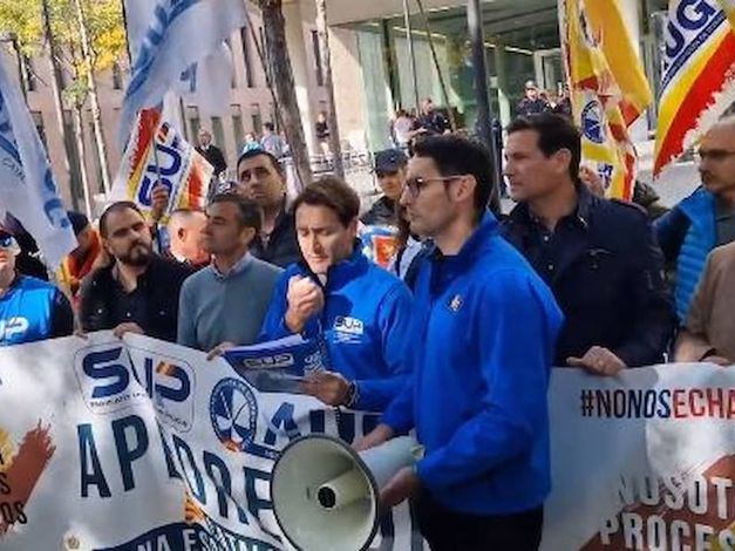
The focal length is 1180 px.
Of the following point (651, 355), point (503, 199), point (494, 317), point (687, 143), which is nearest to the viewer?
point (494, 317)

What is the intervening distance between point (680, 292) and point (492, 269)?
1.86 metres

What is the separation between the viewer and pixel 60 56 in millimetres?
34843

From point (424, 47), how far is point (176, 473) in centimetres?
2751

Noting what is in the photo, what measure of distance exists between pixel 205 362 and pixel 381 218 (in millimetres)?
2924

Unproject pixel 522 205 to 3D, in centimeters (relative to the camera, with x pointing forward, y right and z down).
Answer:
(404, 53, -24)

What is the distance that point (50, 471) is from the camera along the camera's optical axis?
4.96 meters

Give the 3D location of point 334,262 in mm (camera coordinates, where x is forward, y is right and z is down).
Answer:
(4089, -114, -47)

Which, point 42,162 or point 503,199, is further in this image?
point 503,199

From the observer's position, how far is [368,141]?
28931 millimetres

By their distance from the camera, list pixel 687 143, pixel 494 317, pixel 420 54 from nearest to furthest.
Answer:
pixel 494 317 < pixel 687 143 < pixel 420 54

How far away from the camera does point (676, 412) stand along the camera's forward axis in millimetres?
3598

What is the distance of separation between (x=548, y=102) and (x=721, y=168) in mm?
16462

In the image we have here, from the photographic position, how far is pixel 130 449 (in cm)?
478

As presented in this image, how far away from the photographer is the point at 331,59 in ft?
89.4

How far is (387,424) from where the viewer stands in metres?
3.67

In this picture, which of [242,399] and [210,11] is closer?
[242,399]

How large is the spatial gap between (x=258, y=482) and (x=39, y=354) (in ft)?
4.08

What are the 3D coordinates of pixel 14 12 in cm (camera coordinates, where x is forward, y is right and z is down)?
(3049, -922, -688)

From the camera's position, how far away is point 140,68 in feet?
20.3

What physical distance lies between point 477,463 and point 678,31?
351cm

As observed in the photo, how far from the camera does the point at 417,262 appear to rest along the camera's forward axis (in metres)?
4.45

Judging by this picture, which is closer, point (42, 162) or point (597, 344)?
point (597, 344)
